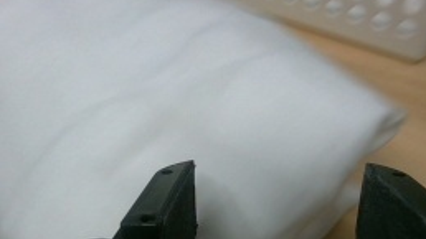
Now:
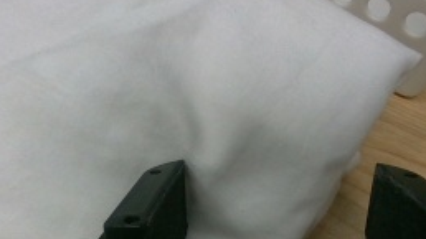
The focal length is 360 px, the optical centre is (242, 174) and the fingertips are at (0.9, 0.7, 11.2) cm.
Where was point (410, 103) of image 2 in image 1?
[415, 68]
